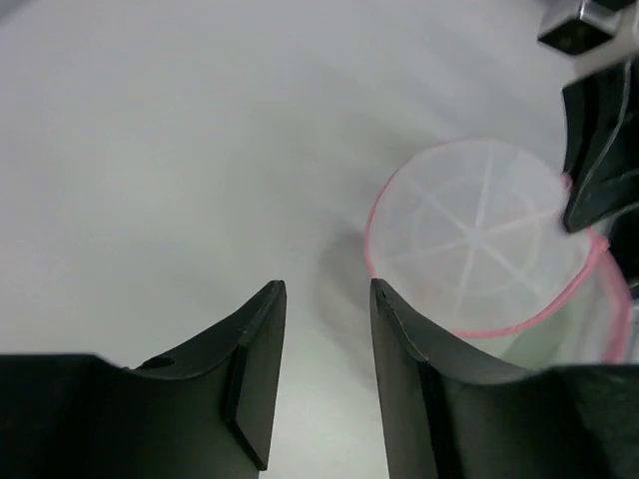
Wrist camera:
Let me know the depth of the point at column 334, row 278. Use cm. ~40.4 centimeters.
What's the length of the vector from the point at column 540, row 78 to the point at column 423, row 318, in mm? ~555 millimeters.
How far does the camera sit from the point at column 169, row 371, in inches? ~2.6 inches.
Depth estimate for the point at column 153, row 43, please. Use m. ~0.451 meters.
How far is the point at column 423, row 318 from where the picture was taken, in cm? ~10.4 centimeters.
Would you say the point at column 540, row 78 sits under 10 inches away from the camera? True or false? False.
